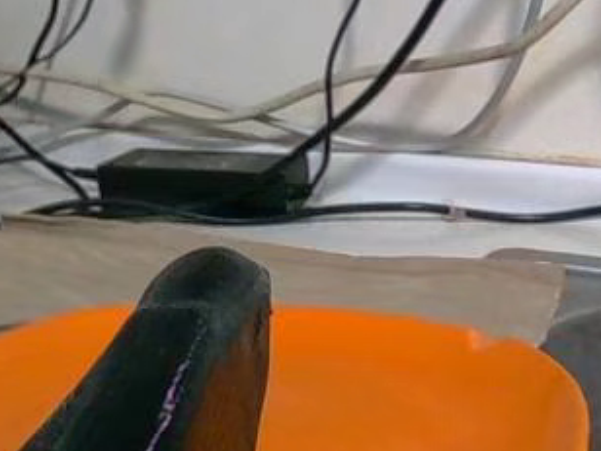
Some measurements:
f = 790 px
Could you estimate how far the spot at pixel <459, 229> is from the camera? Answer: About 47.9 centimeters.
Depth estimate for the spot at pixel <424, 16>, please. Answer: About 40.9 centimeters.
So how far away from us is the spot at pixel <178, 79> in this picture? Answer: About 58.5 centimeters.
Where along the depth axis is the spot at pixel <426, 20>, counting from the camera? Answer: About 40.9 centimeters.
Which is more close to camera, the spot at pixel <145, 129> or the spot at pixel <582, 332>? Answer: The spot at pixel <582, 332>.
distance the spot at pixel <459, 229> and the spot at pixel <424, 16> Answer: About 13.7 centimeters.
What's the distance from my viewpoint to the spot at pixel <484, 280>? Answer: About 37.2 centimeters.
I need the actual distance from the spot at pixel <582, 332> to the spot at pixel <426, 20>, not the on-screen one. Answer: About 18.2 centimeters.
